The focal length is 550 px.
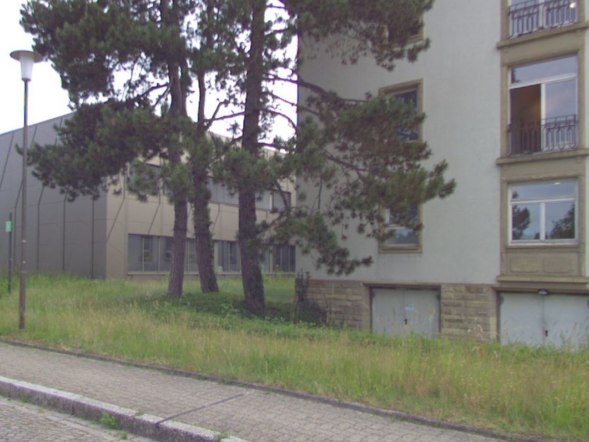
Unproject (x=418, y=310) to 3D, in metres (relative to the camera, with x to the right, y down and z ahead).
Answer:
(4.12, 2.98, 19.62)

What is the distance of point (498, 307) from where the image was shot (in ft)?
60.1

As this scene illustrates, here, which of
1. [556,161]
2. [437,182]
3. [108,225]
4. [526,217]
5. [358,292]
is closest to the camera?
[437,182]

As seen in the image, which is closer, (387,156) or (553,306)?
(387,156)

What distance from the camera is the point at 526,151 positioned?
72.2 feet

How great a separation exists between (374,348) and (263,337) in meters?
2.17

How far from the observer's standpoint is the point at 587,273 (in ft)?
55.2

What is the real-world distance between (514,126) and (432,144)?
3318 mm

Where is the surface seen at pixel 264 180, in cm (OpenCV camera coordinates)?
(-69, -87, 1238)

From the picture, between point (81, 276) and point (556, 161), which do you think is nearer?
point (556, 161)

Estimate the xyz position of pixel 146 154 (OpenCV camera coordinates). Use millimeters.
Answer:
(-3721, -1646, 13655)

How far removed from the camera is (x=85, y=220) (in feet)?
96.2

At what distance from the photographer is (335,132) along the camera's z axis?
14.6 metres

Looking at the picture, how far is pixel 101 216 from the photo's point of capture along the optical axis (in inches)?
1124

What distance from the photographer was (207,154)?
486 inches

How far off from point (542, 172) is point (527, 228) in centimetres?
456

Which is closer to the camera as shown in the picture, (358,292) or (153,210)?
(358,292)

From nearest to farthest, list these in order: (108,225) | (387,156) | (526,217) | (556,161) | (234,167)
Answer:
(234,167) → (387,156) → (556,161) → (526,217) → (108,225)

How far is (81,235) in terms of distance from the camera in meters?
29.5

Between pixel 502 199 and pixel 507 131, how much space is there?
6.49 ft

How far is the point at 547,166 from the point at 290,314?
29.6 ft

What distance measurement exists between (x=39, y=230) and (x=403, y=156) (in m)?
23.9

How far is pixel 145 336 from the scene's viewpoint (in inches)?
383
